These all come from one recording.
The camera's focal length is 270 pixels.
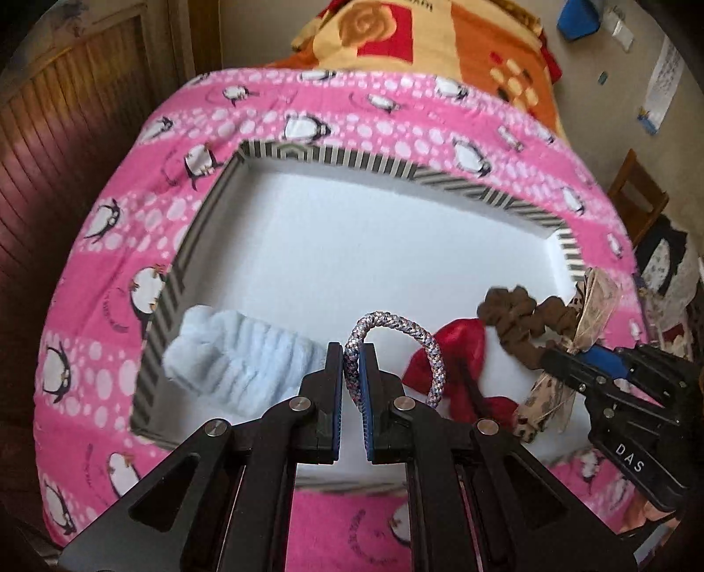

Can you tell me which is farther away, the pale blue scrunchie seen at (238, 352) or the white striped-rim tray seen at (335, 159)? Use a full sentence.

Comparing how far the pale blue scrunchie seen at (238, 352) and the white striped-rim tray seen at (335, 159) are from the camera, the farther is the white striped-rim tray.

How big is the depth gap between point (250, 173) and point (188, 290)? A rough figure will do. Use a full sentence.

In this image, point (250, 173) is behind point (188, 290) by roughly 6 cm.

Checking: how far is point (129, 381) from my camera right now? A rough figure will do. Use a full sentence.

The distance from the camera to point (129, 381) is 13 cm.

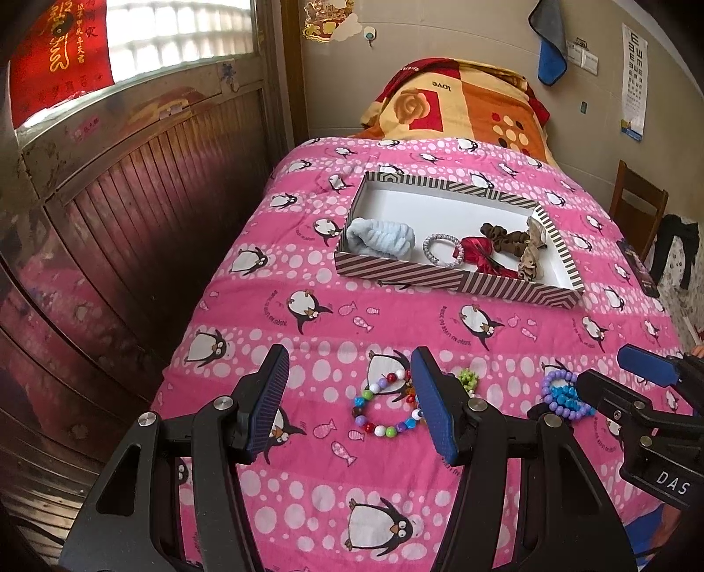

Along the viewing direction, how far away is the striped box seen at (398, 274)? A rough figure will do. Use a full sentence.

Measured from the camera, the striped box seen at (398, 274) is 30 cm away.

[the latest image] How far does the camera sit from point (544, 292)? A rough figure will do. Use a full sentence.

Relative to the camera, point (544, 292) sits at a depth of 27 cm.

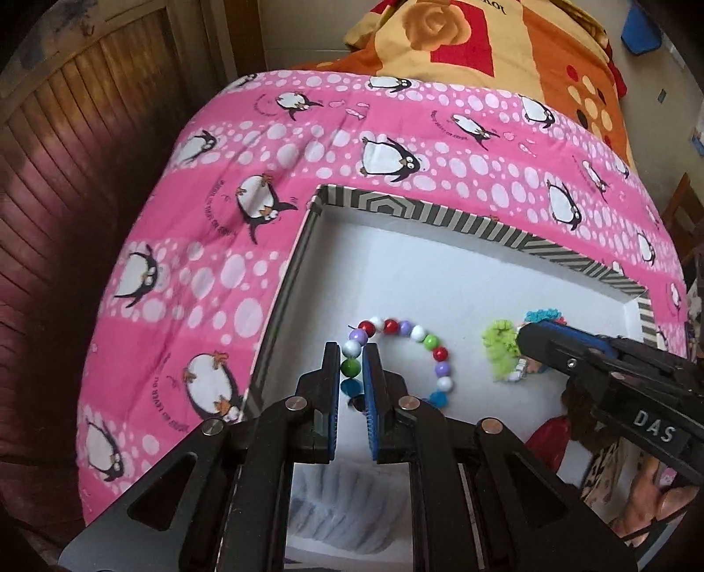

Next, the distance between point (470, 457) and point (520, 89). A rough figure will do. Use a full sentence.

Point (470, 457) and point (520, 89) are 41 cm apart.

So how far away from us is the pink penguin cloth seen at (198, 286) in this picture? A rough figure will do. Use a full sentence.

Seen from the camera, the pink penguin cloth seen at (198, 286) lies at a depth of 16 cm.

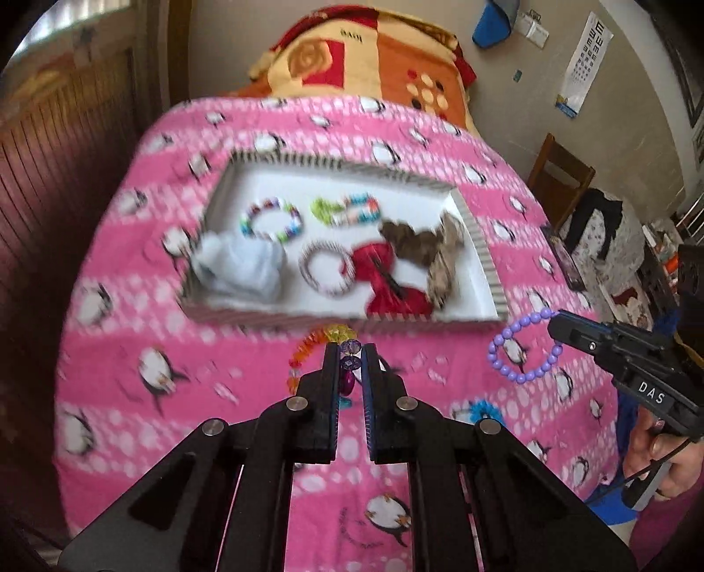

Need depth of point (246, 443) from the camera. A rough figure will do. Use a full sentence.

Point (246, 443) has a depth from the camera of 6 cm.

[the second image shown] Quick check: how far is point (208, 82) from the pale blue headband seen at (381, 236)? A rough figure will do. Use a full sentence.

The real-world distance between point (208, 82) and the pale blue headband seen at (381, 236) is approximately 44 cm.

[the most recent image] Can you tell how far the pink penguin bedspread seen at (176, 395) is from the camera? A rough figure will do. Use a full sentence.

The distance from the camera to the pink penguin bedspread seen at (176, 395) is 18 cm.

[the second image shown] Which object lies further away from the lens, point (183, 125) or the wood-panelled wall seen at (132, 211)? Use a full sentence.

Out of point (183, 125) and the wood-panelled wall seen at (132, 211), the one further from the camera is point (183, 125).

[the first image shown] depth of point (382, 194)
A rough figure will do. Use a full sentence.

Point (382, 194) lies at roughly 23 cm from the camera.

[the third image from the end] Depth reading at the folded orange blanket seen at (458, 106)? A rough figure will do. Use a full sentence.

Relative to the camera, the folded orange blanket seen at (458, 106) sits at a depth of 57 cm.

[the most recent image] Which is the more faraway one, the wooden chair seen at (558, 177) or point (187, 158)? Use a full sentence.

Between point (187, 158) and the wooden chair seen at (558, 177), the one that lies farther from the camera is the wooden chair seen at (558, 177).

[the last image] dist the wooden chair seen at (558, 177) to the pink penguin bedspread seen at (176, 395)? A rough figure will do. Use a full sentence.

Taking depth into account, the wooden chair seen at (558, 177) and the pink penguin bedspread seen at (176, 395) are 152 cm apart.

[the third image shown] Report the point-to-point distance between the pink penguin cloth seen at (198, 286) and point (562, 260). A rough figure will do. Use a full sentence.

Point (562, 260) lies at a distance from the pink penguin cloth seen at (198, 286) of about 27 cm.

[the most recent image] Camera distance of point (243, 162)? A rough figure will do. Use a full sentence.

Relative to the camera, point (243, 162) sits at a depth of 32 cm.

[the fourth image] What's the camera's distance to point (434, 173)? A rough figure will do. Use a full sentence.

Along the camera's viewing axis, point (434, 173) is 44 cm out.

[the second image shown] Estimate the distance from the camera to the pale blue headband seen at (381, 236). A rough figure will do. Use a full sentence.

The image puts the pale blue headband seen at (381, 236) at a depth of 32 cm.

